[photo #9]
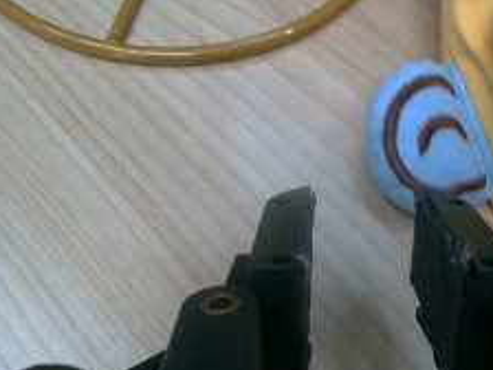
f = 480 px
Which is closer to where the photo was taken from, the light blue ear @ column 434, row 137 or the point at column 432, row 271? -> point at column 432, row 271
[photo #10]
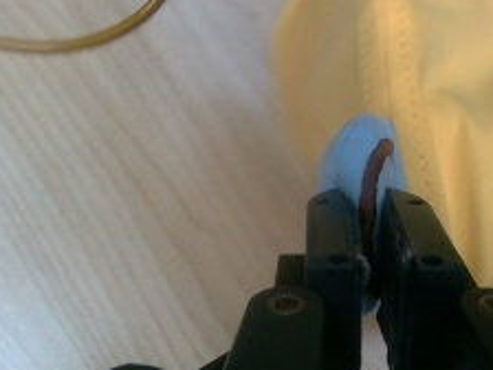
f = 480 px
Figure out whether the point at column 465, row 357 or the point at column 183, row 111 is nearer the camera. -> point at column 465, row 357
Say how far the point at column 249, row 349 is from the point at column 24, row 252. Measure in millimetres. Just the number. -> 220
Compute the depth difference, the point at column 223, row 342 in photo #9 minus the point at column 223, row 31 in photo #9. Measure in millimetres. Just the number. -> -105
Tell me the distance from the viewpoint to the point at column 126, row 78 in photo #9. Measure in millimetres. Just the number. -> 159
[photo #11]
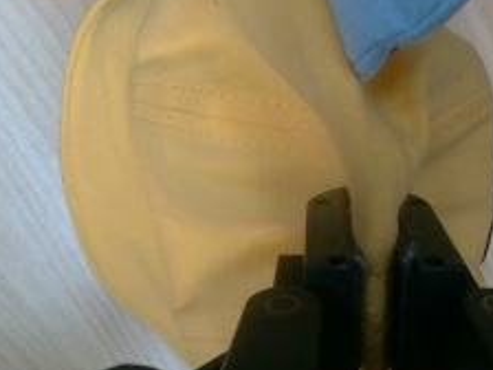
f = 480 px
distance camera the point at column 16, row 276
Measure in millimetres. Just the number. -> 222
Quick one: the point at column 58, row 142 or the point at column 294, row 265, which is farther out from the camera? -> point at column 58, row 142
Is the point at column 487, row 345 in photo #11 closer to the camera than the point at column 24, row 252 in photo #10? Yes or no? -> yes
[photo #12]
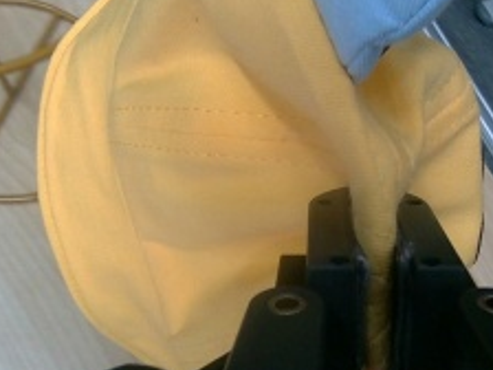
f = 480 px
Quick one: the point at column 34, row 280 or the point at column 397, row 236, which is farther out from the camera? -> point at column 34, row 280
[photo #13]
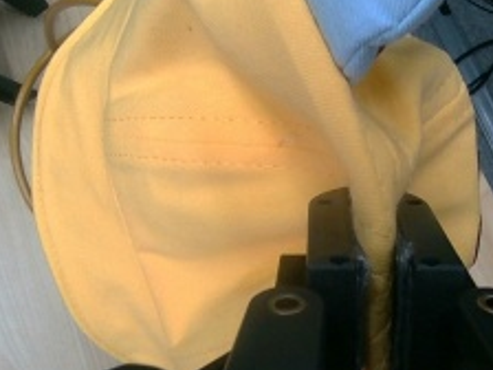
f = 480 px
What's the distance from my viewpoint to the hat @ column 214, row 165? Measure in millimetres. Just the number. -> 146
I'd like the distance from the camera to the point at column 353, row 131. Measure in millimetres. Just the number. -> 91
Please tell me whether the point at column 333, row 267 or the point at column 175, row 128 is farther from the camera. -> point at column 175, row 128
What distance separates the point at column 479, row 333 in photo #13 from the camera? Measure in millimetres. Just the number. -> 61
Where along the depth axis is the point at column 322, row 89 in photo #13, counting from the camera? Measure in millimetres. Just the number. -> 93
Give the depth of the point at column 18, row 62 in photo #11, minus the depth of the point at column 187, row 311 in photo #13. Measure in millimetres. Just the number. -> 52
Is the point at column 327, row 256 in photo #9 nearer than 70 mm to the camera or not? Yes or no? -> no
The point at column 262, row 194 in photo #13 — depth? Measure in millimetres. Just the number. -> 140
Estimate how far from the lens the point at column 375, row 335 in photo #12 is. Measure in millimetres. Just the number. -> 87
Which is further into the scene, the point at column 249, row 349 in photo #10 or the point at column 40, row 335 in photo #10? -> point at column 40, row 335 in photo #10
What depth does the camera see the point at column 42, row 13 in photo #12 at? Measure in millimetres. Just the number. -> 399
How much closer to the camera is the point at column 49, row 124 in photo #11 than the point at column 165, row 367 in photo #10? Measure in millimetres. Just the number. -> 43
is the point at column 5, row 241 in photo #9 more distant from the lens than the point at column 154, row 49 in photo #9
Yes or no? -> no
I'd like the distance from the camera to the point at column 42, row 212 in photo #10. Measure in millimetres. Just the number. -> 257
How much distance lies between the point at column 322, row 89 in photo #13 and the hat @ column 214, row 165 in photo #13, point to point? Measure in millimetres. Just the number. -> 60
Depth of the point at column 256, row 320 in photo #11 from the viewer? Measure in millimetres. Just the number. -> 69
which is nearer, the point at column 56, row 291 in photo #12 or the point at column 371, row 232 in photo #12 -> point at column 371, row 232 in photo #12
